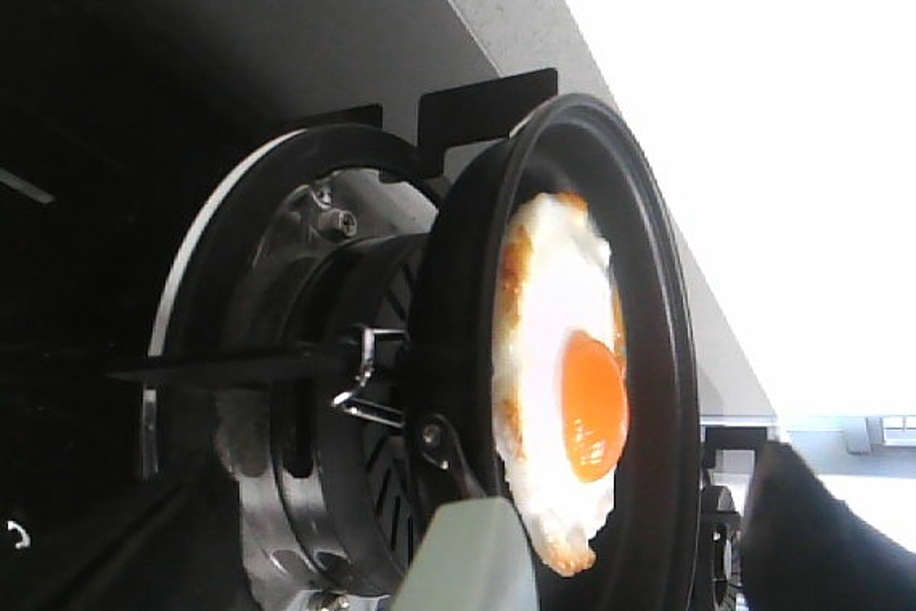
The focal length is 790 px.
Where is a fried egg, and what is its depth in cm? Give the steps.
Position in the image: (563, 397)
Opposite edges: (560, 195), (560, 573)
Span in the image = 573 - 195 = 378 px
Actual span ≈ 10.8 cm
Depth = focal length × actual span / span in the image = 790 × 10.8 / 378 = 22.6 cm
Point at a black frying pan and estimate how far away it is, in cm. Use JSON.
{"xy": [651, 526], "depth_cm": 27.8}
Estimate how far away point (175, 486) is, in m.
0.087
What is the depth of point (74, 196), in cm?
17.0
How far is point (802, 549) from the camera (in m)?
0.090
